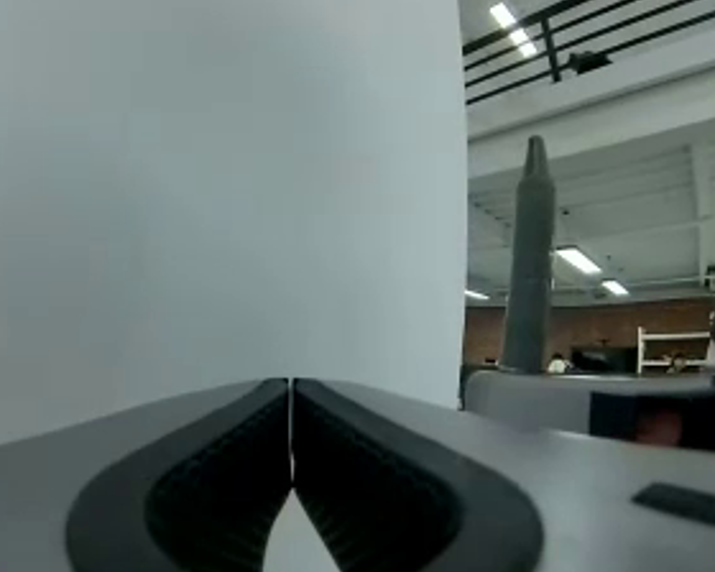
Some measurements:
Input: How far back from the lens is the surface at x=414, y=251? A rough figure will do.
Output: ~52 cm
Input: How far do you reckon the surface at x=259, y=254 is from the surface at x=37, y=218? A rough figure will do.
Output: ~19 cm
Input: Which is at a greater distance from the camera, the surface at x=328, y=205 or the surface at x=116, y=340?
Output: The surface at x=328, y=205
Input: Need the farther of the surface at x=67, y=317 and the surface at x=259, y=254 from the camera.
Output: The surface at x=259, y=254
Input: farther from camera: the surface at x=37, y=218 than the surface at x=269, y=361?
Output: No
